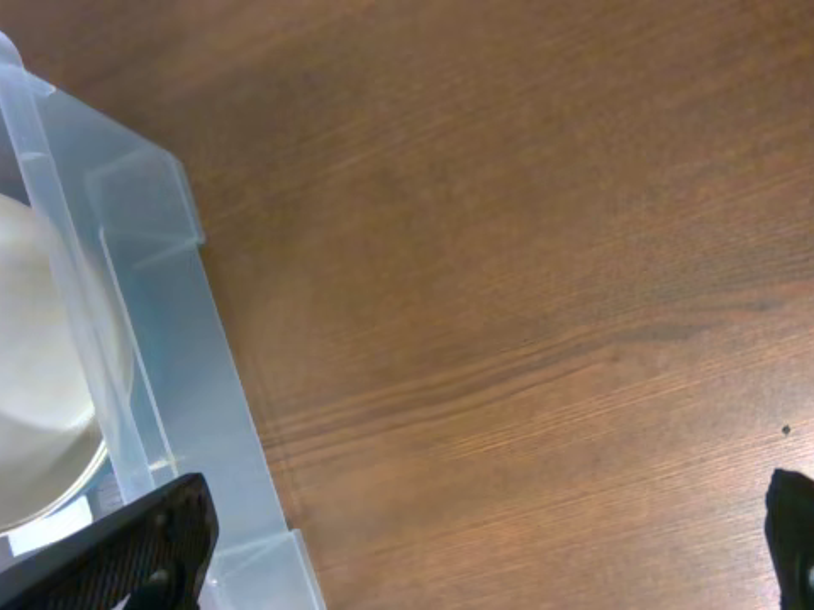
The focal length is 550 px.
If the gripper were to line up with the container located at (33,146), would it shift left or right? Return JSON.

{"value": "left"}

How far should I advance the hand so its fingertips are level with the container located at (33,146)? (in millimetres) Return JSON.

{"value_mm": 185}

